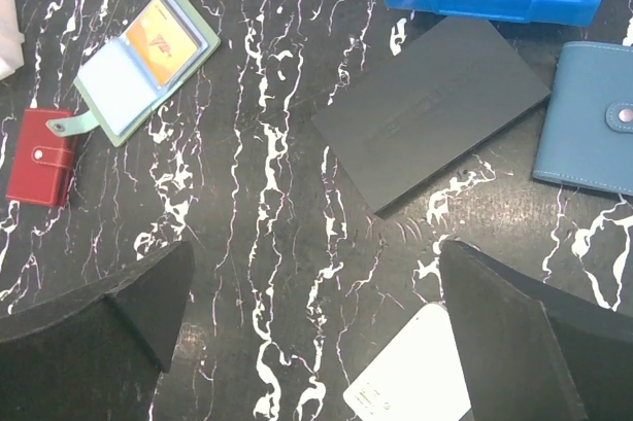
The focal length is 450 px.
the orange card @ column 161, row 41 is the destination; in depth from the camera, the card holder @ column 610, row 118 goes farther
direction to move the orange card @ column 161, row 41 to reach the card holder @ column 610, row 118, left or right: right
Vertical direction of the card holder @ column 610, row 118 from the orange card @ column 161, row 41 in the frame: down
